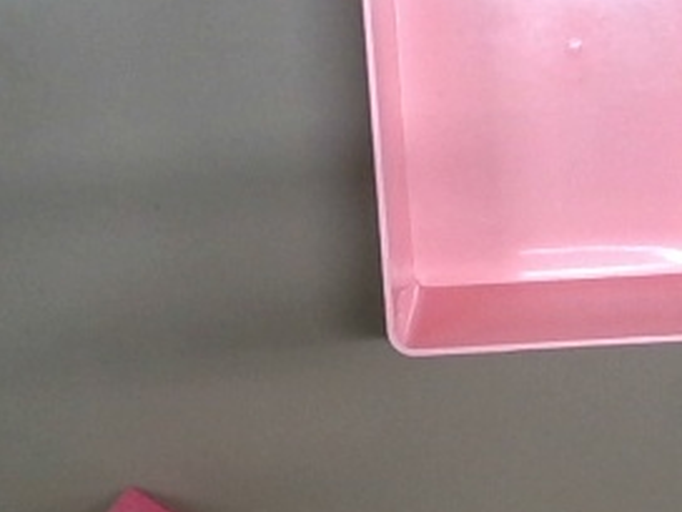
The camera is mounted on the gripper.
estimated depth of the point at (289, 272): 25.6 inches
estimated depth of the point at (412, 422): 26.3 inches
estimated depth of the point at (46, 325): 26.8 inches
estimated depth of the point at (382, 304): 25.5 inches
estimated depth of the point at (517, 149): 24.0 inches
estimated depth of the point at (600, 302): 23.1 inches
